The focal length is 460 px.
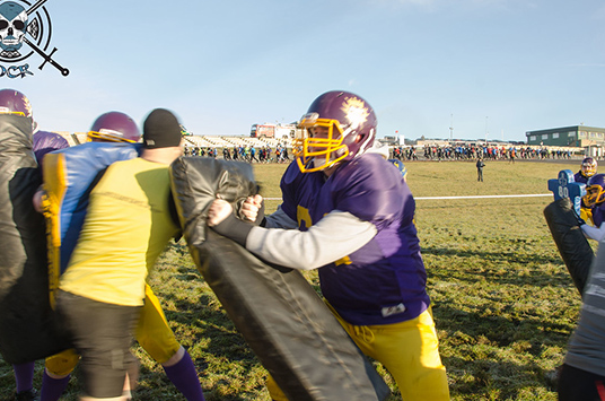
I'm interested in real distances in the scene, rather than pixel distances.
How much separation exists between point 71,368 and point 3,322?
29.3 inches

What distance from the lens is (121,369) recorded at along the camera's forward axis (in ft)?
7.07

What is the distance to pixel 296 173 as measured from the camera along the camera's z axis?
2920mm

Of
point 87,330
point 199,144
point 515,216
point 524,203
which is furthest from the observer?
point 199,144

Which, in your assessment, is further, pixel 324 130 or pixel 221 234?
pixel 324 130

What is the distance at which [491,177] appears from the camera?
3165 centimetres

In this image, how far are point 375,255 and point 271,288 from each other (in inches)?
22.2

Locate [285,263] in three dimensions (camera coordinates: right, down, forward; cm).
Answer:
(-8, 29, 208)

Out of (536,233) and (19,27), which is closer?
(536,233)

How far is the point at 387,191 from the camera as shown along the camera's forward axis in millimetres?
2220

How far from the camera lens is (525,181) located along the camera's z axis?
2905 cm

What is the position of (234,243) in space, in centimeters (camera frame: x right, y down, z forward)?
(-31, 20, 212)

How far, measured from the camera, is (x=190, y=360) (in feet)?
10.2

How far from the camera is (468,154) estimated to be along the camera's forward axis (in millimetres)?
54275

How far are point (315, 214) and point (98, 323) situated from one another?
3.97ft

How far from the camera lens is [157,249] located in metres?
2.32

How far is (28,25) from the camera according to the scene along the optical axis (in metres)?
15.7

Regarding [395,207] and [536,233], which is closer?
[395,207]

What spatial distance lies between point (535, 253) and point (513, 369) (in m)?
5.24

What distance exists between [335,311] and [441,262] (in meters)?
5.68

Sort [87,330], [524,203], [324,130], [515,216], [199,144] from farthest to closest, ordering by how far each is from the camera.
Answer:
[199,144] → [524,203] → [515,216] → [324,130] → [87,330]

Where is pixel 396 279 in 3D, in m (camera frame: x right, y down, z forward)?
(0.49, 0.41, 2.36)

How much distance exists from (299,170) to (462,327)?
3.10 metres
